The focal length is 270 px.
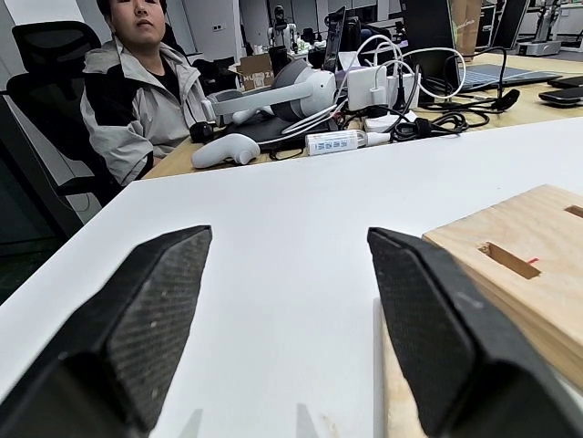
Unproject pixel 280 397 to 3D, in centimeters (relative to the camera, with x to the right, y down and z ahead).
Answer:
(-0.6, 9.8, 15.8)

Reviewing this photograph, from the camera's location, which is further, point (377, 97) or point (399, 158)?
point (377, 97)

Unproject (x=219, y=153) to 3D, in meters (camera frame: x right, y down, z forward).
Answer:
(-0.127, -0.132, 0.501)

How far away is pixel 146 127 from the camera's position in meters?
0.896

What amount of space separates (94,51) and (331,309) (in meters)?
1.084

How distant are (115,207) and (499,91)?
78.1 centimetres

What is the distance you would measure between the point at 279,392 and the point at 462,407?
0.428 feet

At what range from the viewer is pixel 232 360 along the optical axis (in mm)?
182

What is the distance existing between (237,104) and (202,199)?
0.854ft

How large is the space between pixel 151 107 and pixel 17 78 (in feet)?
1.650

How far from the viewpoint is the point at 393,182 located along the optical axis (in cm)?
35.2

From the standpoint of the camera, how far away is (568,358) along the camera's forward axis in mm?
137

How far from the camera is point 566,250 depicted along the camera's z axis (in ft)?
0.601

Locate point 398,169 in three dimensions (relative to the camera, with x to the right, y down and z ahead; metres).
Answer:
(0.150, -0.079, 0.381)

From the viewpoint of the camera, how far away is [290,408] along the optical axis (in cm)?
15.2

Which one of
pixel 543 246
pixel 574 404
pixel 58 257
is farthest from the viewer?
pixel 58 257

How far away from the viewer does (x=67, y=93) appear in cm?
102.1

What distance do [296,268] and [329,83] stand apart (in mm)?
440

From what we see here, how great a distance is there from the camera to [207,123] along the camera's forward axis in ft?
2.305

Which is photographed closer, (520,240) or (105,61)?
(520,240)

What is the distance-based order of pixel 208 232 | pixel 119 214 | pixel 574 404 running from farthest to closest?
pixel 119 214 > pixel 208 232 > pixel 574 404

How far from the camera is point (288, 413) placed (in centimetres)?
15.0

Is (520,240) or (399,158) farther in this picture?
(399,158)
